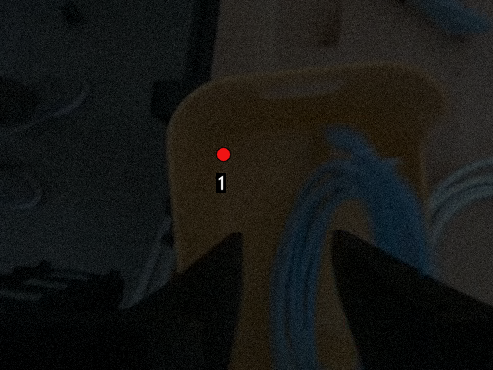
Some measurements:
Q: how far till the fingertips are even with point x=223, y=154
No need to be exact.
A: ~5 inches.
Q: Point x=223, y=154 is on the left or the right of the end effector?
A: Left.
